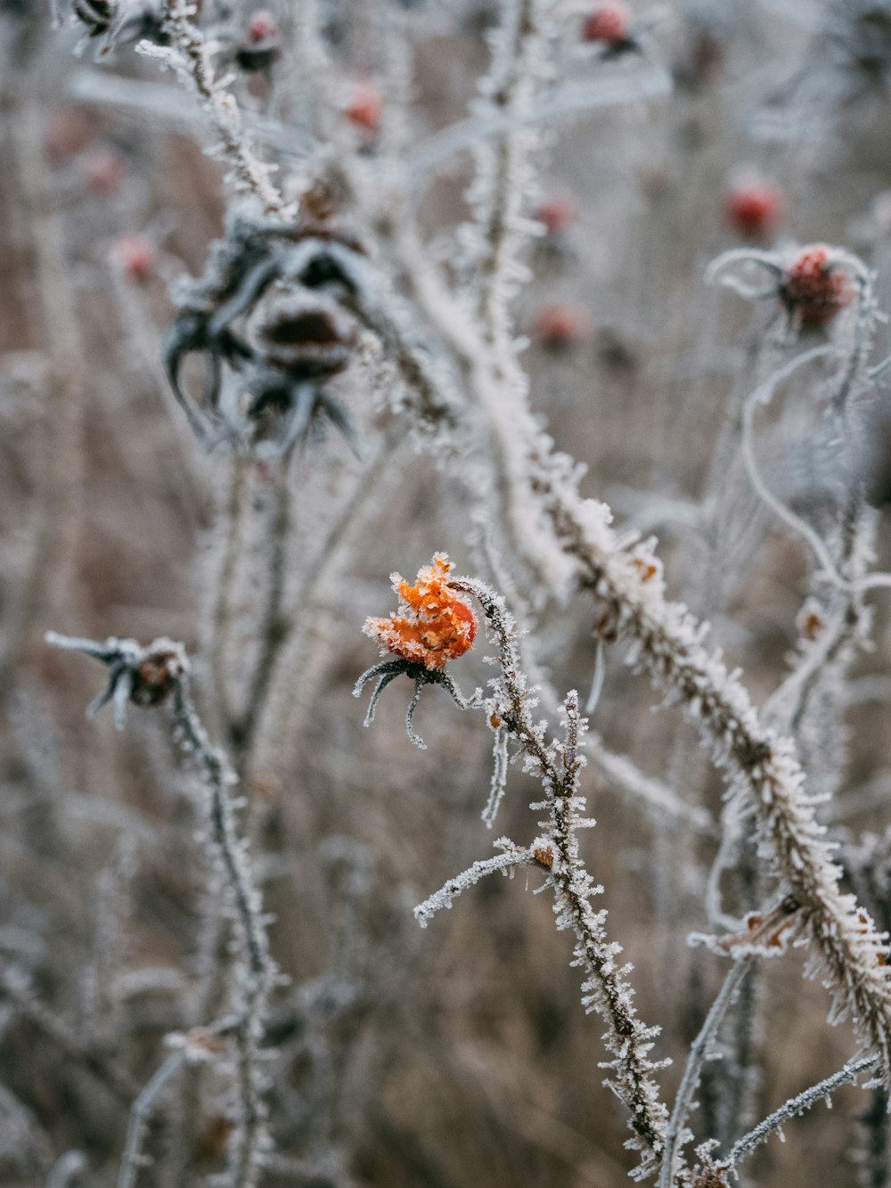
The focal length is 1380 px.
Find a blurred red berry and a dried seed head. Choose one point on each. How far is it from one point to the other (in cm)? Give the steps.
Blurred red berry: pixel (815, 285), depth: about 29.6 cm
Dried seed head: pixel (306, 335), depth: about 21.2 cm
Gap in the image plane: about 10.4 cm
Depth gap = 29.6 - 21.2 = 8.4 cm
Total distance = sqrt(gap in the image plane^2 + depth gap^2) = sqrt(10.4^2 + 8.4^2) = 13.4 cm
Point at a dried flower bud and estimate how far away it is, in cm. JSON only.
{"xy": [427, 619], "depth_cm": 23.7}
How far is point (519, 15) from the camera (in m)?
0.255
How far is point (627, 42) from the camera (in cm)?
37.9
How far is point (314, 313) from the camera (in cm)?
21.1
